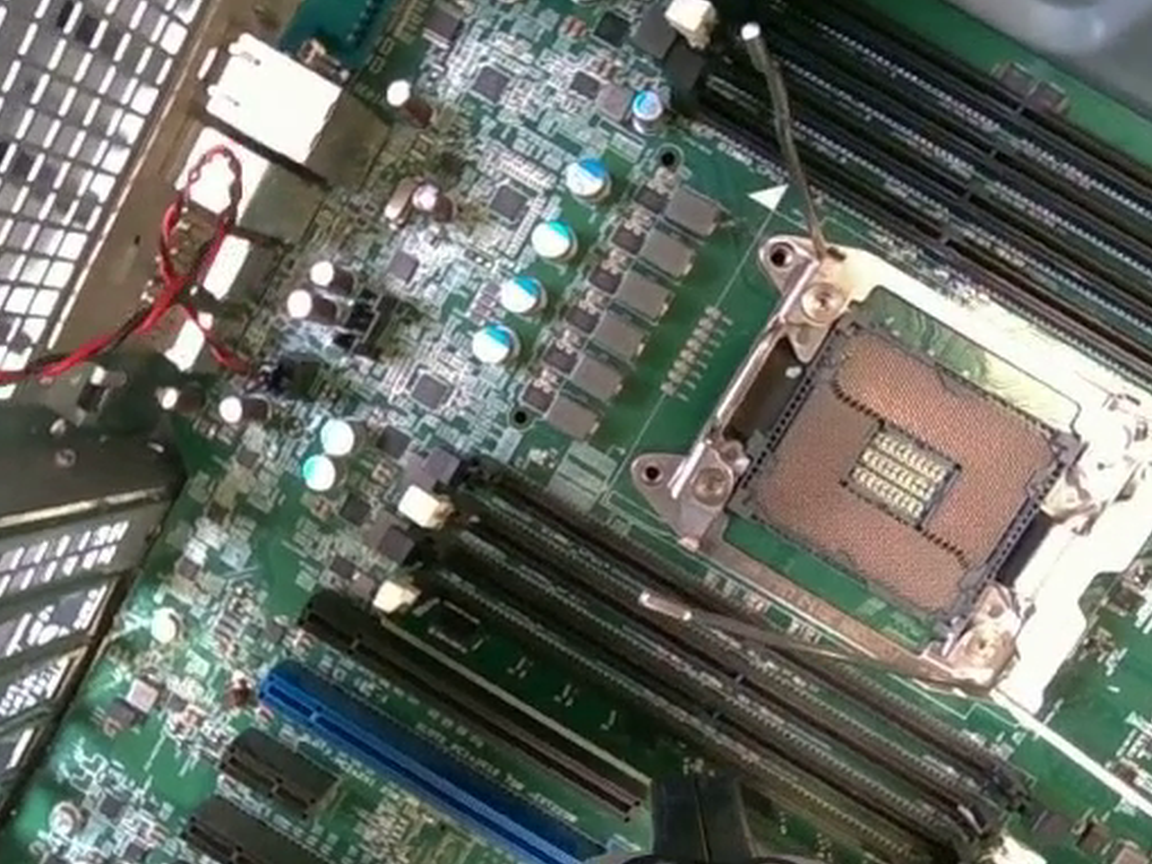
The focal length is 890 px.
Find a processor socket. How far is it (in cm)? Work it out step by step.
Position in the image: (906, 476)
Opposite edges: (787, 408), (1018, 538)
Size in pixels = sqrt((1018 - 787)^2 + (538 - 408)^2) = 265 px
Physical size: about 5.8 cm
Distance from the camera = focal length * physical size / size in pixels = 890 * 5.8 / 265 = 19.5 cm
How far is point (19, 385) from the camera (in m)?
0.17
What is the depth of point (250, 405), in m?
0.20
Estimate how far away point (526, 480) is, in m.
0.20
